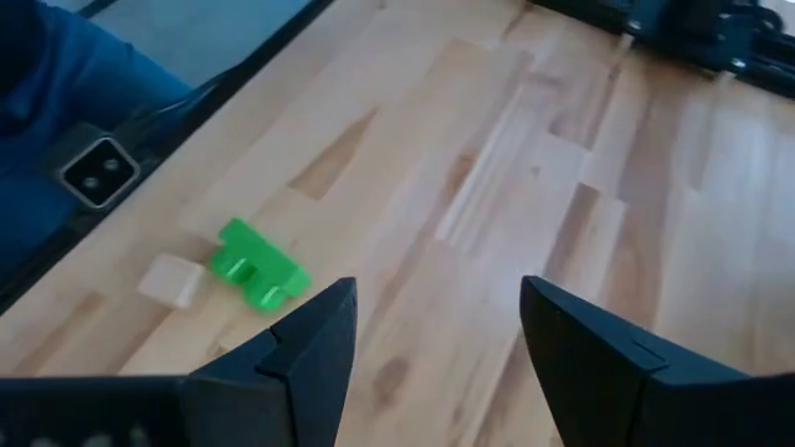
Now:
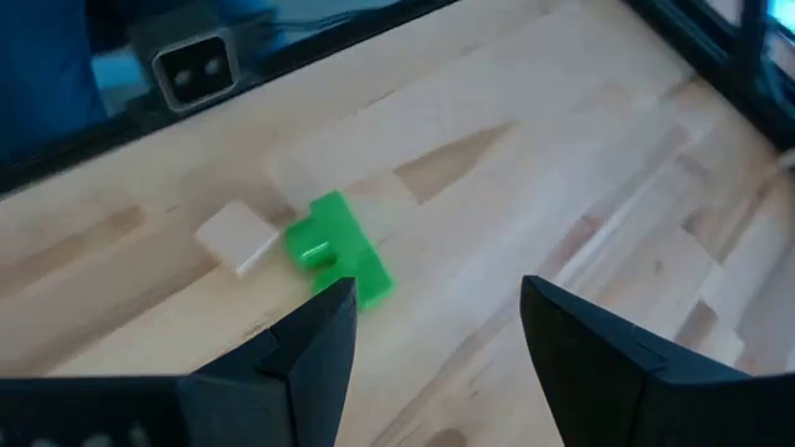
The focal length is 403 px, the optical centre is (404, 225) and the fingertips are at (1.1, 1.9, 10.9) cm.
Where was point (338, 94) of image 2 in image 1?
[226, 145]
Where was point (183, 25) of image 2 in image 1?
[73, 143]
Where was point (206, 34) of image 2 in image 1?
[94, 142]
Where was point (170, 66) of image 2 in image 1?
[74, 177]
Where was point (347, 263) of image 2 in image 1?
[261, 267]
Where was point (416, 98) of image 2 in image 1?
[291, 122]
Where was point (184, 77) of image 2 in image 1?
[92, 181]
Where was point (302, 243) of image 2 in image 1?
[224, 266]
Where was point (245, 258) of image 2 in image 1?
[179, 293]
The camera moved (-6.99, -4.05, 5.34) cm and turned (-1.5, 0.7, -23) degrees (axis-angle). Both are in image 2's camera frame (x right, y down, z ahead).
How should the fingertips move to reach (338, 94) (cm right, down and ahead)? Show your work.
Same point in image 1: (226, 145)
Lens distortion: small
Without the rotation = (226, 145) rotated by (1.5, -0.7, 23) degrees = (267, 69)
Shift in x = 267 - 338 = -71 px
Pixels from centre = 267 - 404 = -137 px
Depth = (focal length × move right - pixels from centre × move ahead) / shift = (403 × (-6.99) - (-137) × 5.34) / (-71) = (-2816.97 - (-731.58)) / (-71) = -2085.39 / (-71) = 29.4 cm
Right of the camera = (x - centre x) × depth / focal length = (338 - 404) × 29.4 / 403 = -4.8 cm
Down from the camera = (y - centre y) × depth / focal length = (94 - 225) × 29.4 / 403 = -9.6 cm
Offset = (right, down, depth) - fingertips = (-4.8, -9.6, 29.4) - (1.1, 1.9, 10.9) = (-5.9, -11.5, 18.5) cm
Would the fingertips close on that exact spot? no
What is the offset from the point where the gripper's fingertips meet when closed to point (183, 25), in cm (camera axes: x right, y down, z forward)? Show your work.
Same point in image 1: (73, 143)
Lens distortion: small
Without the rotation = (73, 143) rotated by (1.5, -0.7, 23) degrees = (123, 5)
Shift in x = 123 - 183 = -60 px
Pixels from centre = 123 - 404 = -281 px
Depth = (focal length × move right - pixels from centre × move ahead) / shift = (403 × (-6.99) - (-281) × 5.34) / (-60) = (-2816.97 - (-1500.54)) / (-60) = -1316.43 / (-60) = 21.9 cm
Right of the camera ≈ -12.2 cm
Down from the camera ≈ -11.0 cm
Offset = (right, down, depth) - fingertips = (-12.2, -11.0, 21.9) - (1.1, 1.9, 10.9) = (-13.3, -12.9, 11.0) cm
Would the fingertips close on that exact spot? no
